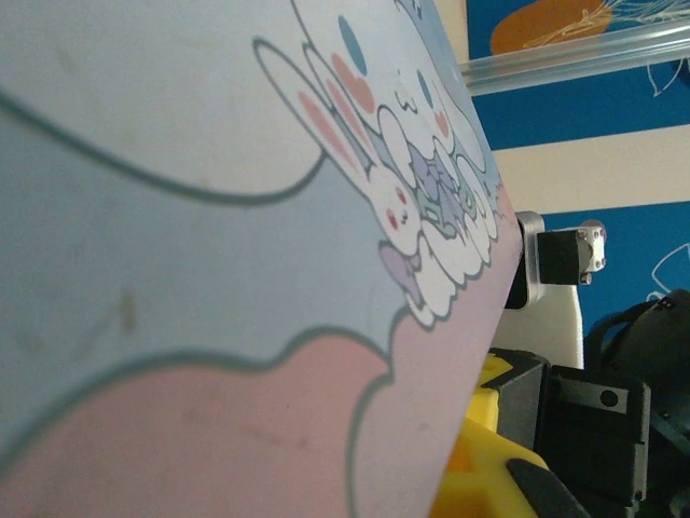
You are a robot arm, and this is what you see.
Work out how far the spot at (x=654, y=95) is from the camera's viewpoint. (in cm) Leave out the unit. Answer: 63.6
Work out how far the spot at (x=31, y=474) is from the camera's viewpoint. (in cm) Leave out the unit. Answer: 3.0
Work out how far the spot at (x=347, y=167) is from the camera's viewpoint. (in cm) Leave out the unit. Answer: 7.0
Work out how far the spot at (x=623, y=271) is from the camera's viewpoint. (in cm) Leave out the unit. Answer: 62.6
